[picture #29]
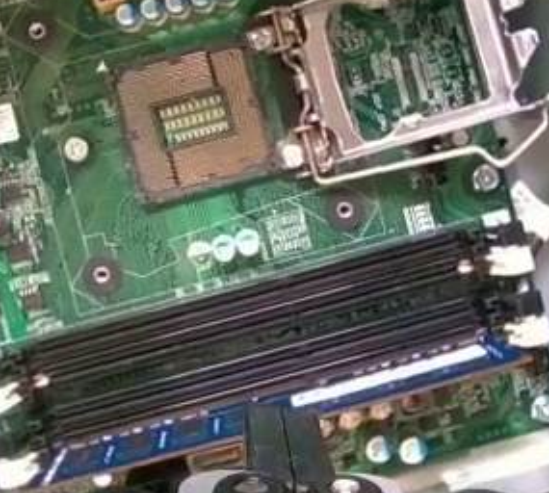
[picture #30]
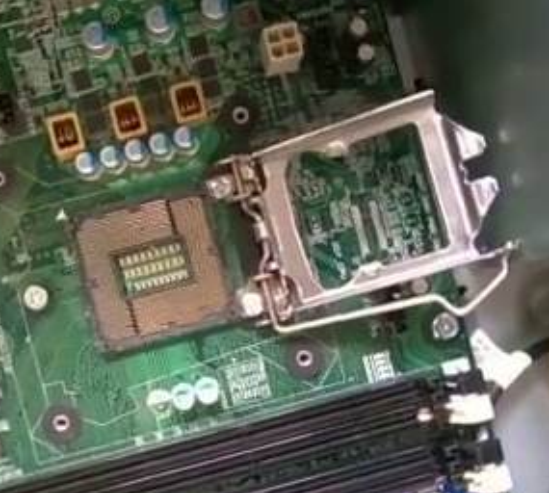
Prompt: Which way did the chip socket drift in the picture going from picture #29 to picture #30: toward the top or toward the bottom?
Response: toward the bottom

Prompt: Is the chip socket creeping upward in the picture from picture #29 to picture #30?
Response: no

